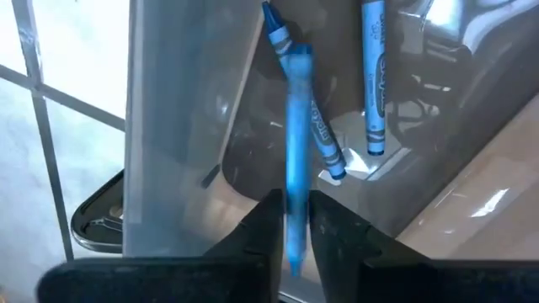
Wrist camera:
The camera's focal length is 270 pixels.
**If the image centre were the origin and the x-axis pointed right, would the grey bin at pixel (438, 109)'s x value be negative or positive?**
Positive.

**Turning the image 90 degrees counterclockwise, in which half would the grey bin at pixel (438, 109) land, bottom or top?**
Top.

